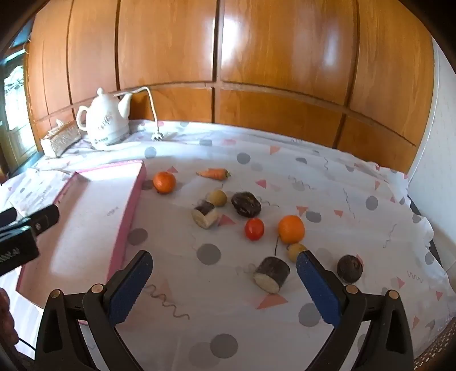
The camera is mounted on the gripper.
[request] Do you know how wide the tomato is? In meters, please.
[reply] Approx. 0.026 m.
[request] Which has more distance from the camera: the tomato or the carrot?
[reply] The carrot.
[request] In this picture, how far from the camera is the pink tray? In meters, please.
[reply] Approx. 0.184 m.
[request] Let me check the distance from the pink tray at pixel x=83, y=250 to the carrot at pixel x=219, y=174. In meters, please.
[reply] Approx. 0.267 m.
